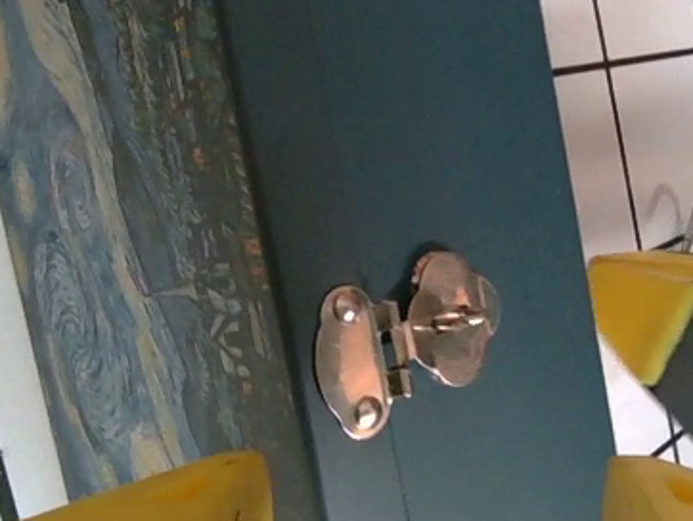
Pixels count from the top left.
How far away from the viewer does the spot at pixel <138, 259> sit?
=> 142 mm
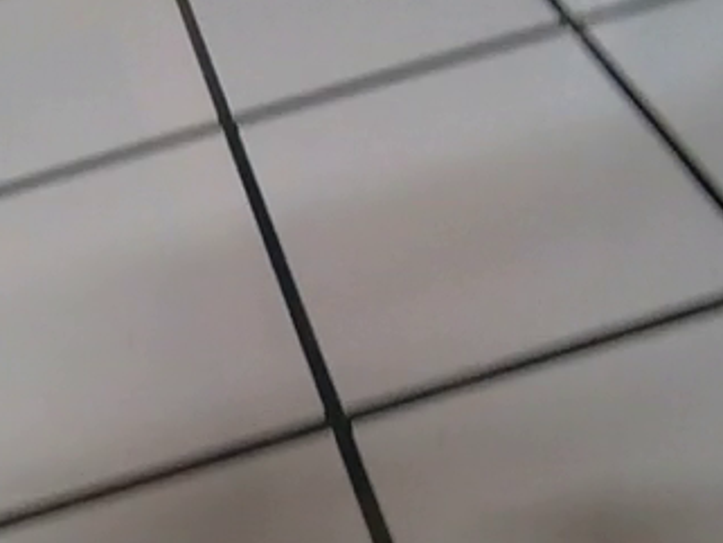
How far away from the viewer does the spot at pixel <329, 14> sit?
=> 275 mm
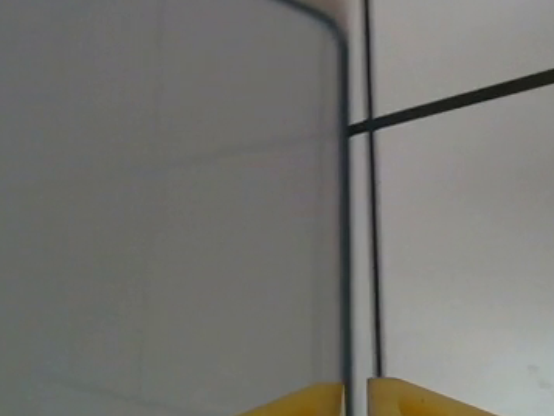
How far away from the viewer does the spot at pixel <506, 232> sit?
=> 152 mm
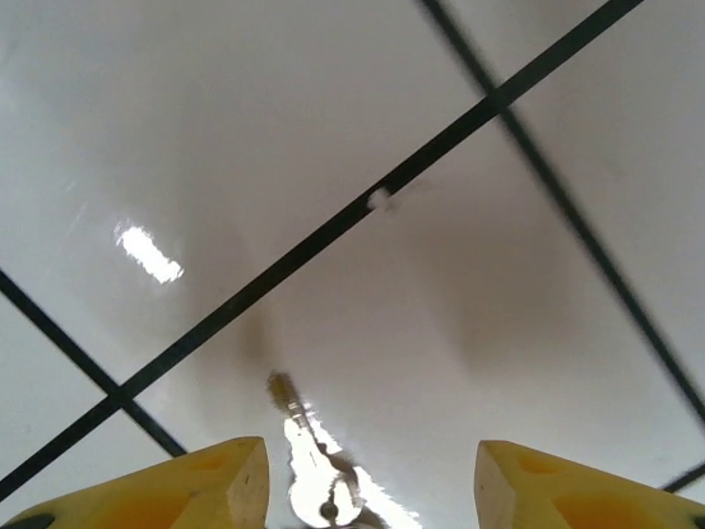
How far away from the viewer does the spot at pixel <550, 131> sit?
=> 97 mm
